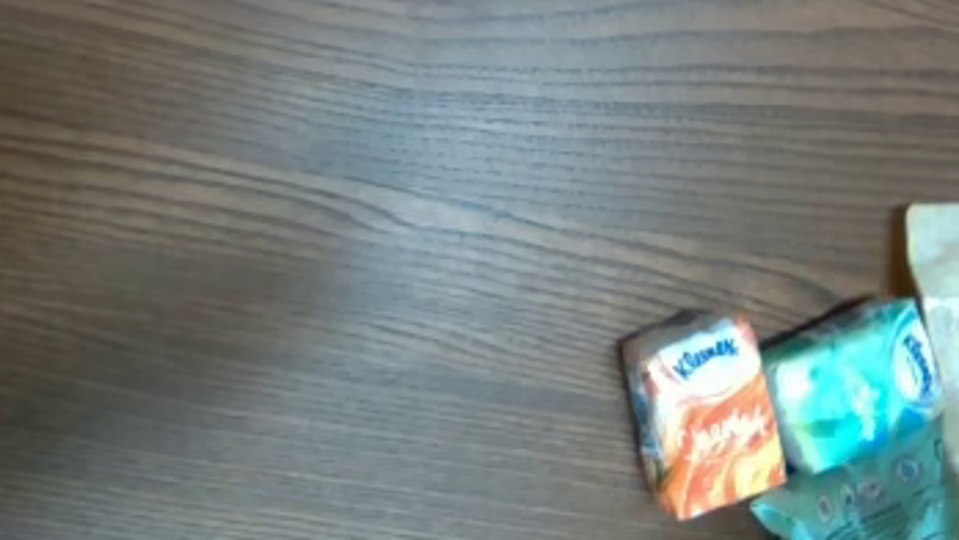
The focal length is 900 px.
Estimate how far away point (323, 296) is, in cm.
36.0
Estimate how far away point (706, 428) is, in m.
0.362
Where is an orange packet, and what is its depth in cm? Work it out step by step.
Pixel: (693, 362)
Opposite edges: (678, 315), (725, 502)
Span in the image = √((725 - 678)² + (502 - 315)²) = 193 px
True span ≈ 7.9 cm
Depth = focal length · true span / span in the image = 900 · 7.9 / 193 = 36.8 cm
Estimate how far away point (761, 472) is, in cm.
37.1
